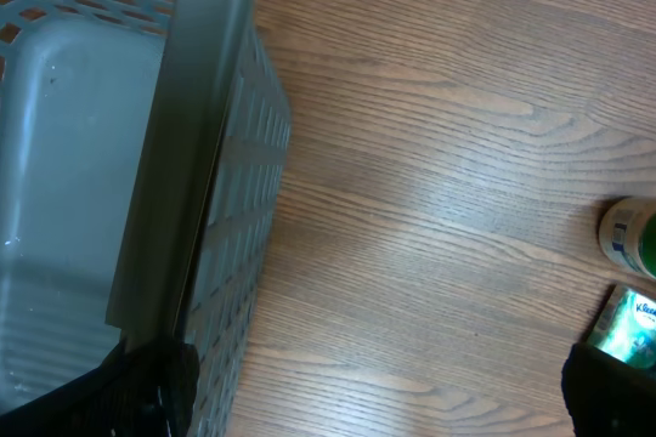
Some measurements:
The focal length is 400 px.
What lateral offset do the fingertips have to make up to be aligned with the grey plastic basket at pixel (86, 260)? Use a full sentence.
The horizontal offset in the image from the tool tip to the grey plastic basket at pixel (86, 260) is 269 millimeters left.
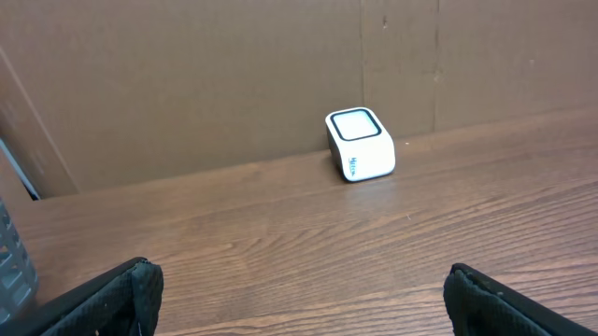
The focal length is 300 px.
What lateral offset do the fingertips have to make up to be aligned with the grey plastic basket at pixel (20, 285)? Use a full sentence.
The horizontal offset in the image from the tool tip to the grey plastic basket at pixel (20, 285) is 288 millimeters left.
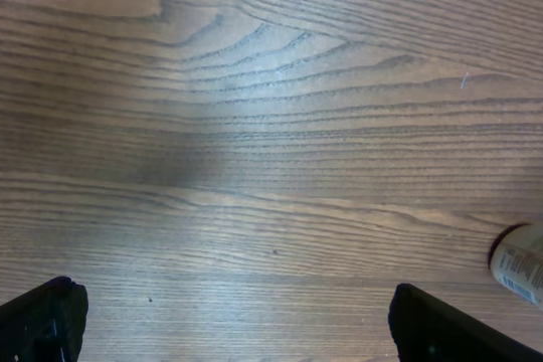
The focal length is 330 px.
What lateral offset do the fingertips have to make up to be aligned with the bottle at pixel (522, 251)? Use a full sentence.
The horizontal offset in the image from the tool tip to the bottle at pixel (522, 251) is 260 millimeters right.
